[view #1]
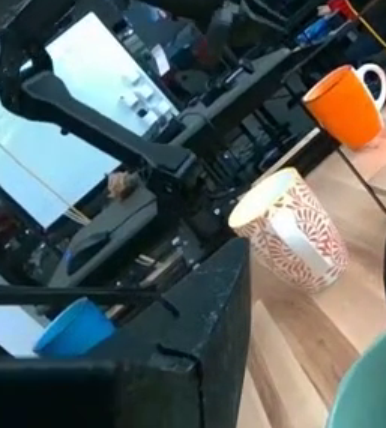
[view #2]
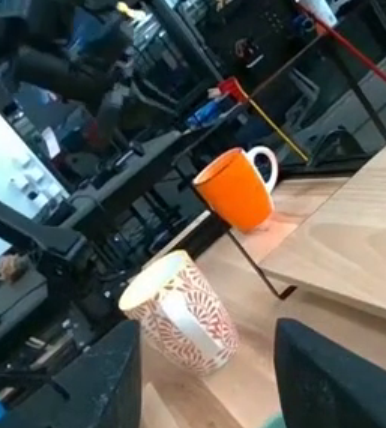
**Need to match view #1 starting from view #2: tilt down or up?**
down

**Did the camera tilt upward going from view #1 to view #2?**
yes

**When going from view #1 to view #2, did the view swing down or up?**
up

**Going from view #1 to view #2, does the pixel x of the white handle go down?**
yes

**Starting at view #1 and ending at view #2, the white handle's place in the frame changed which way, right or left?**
left

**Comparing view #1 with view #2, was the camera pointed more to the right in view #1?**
no

